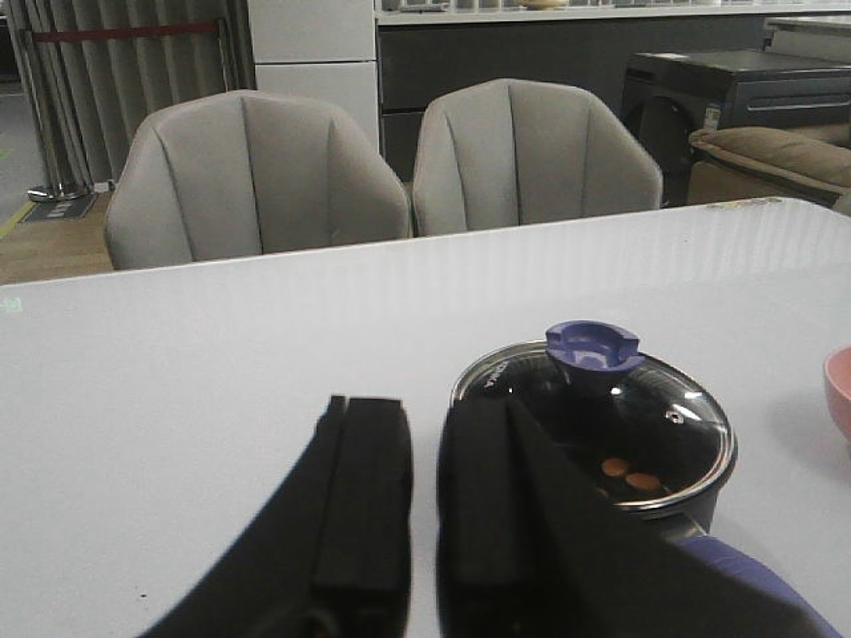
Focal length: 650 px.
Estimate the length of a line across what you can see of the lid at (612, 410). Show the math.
Real size ≈ 16.7 cm
Edges: (511, 345), (717, 479)
Size in pixels = √((717 − 511)² + (479 − 345)²) = 246 px
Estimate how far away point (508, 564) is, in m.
0.080
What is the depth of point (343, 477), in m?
0.089
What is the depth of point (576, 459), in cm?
37.0
